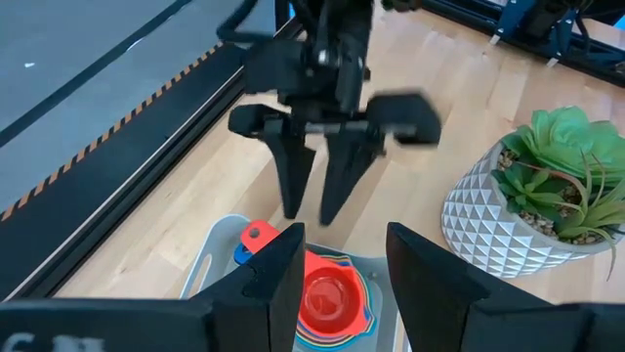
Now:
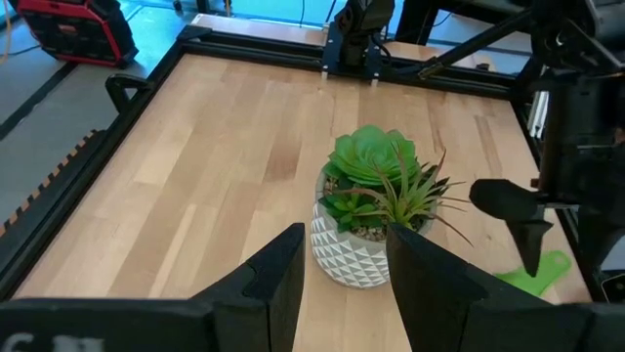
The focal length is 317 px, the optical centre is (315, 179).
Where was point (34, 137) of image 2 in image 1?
[176, 36]
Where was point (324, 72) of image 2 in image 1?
[496, 37]
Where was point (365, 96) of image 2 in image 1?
[536, 75]
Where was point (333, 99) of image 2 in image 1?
[497, 69]
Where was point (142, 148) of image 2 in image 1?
hidden
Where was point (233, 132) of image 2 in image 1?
[384, 76]
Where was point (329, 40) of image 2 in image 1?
[512, 0]
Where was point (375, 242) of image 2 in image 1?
[544, 235]
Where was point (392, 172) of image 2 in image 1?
[596, 168]
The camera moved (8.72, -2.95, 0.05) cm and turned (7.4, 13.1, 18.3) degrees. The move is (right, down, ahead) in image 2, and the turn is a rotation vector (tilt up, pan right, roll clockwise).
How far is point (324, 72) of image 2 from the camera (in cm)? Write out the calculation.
In image 1: (496, 37)
Lens distortion: small
Without the rotation = (496, 37) rotated by (-7.4, -13.1, -18.3) degrees = (365, 60)
Parallax in x = 365 - 324 = 41 px
Pixels from centre = 365 - 315 = 50 px
Depth = (focal length × move right - pixels from centre × move ahead) / parallax = (317 × 8.72 - 50 × 0.05) / 41 = (2764.24 - 2.5) / 41 = 2761.74 / 41 = 67.4 cm
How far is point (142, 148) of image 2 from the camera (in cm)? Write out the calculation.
In image 1: hidden, so can't triangulate
Estimated depth ≈ 51.0 cm
